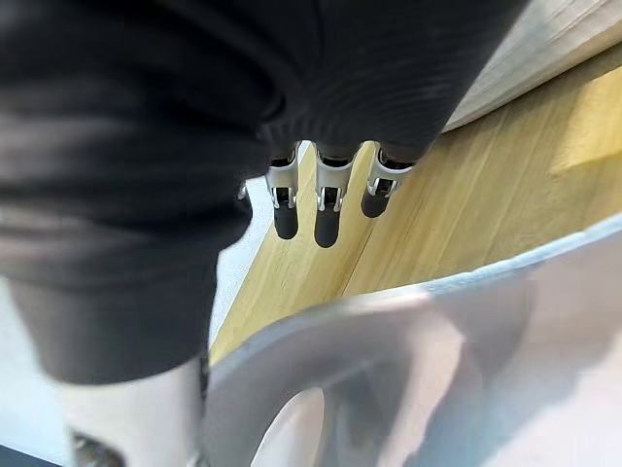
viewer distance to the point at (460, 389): 100 mm
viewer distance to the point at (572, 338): 79 mm
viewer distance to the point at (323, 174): 126 mm
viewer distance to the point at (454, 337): 105 mm
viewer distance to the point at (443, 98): 66 mm
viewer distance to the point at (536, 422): 78 mm
